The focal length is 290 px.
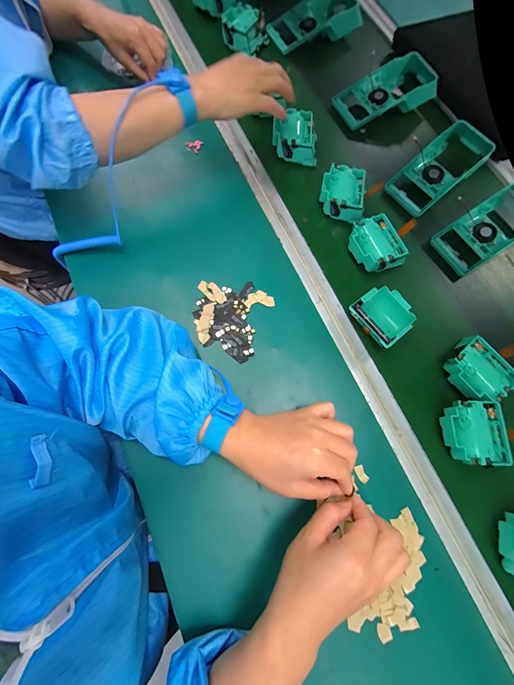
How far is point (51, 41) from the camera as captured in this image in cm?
52.4

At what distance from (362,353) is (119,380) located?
1.011 ft

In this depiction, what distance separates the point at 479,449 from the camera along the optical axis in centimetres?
34.2

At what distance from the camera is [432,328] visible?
432 millimetres

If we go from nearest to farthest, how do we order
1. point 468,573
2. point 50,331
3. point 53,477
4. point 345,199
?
point 53,477
point 50,331
point 468,573
point 345,199

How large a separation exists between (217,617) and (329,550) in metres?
0.157

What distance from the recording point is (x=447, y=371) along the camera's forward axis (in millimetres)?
394

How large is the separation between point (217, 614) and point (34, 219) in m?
0.664

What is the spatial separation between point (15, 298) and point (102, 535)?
232 millimetres

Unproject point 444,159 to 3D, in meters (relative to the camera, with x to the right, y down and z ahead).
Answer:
(0.357, -0.347, 0.552)

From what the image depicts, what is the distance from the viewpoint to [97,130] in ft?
1.087

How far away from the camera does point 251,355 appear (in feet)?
1.280

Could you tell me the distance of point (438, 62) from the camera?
2.261 ft

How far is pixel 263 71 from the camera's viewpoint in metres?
0.380

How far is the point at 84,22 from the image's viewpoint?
46.8cm

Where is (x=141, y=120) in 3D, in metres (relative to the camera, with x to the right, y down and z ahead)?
(-0.135, -0.261, 0.341)

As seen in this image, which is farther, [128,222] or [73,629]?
[128,222]

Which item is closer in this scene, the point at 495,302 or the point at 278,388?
the point at 278,388

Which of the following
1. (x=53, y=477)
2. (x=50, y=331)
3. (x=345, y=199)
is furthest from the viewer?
(x=345, y=199)

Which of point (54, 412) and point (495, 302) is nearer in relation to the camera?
point (54, 412)

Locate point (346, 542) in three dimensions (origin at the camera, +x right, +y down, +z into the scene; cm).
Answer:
(8.0, 17.8, 25.9)

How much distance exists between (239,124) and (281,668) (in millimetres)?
725

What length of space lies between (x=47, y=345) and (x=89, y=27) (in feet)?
1.827
